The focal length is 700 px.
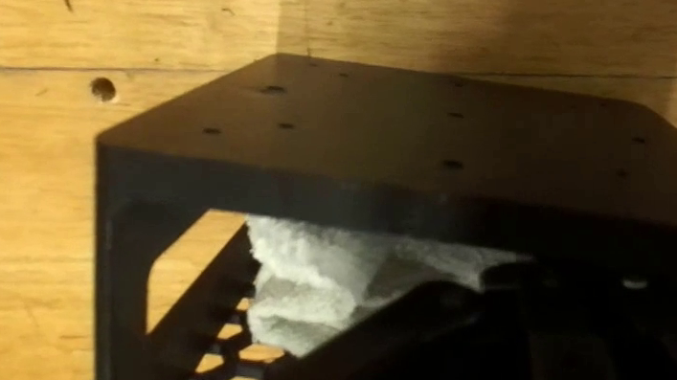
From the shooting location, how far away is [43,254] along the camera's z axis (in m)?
0.31

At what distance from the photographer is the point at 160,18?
0.872ft

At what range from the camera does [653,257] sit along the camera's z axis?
0.12 m

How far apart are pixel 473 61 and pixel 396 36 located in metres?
0.03

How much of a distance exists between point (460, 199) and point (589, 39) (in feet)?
0.46

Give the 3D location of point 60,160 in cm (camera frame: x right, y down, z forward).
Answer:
(-10.8, -1.2, 29.4)

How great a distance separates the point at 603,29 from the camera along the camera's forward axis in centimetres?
23.7

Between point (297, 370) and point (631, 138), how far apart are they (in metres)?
0.13

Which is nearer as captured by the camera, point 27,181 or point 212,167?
point 212,167

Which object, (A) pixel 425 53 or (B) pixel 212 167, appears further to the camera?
(A) pixel 425 53

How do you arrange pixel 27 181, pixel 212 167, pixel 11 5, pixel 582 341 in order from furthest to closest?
pixel 27 181 > pixel 11 5 > pixel 212 167 > pixel 582 341

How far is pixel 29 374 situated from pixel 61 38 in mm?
153

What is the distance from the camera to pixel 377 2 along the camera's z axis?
0.25 metres

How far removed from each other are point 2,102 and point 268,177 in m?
0.20

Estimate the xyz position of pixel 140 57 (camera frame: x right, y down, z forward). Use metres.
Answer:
(-0.073, -0.050, 0.272)

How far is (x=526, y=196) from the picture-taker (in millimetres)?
132

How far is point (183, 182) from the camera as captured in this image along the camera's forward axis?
139 millimetres

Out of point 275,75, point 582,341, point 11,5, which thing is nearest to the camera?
point 582,341

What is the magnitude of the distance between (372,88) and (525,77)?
2.59 inches

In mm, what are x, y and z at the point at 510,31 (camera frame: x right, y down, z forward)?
(61, -57, 243)

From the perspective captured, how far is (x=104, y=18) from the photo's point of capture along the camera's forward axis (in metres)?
0.27

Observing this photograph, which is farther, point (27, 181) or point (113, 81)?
point (27, 181)

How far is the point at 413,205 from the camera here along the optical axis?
0.13m
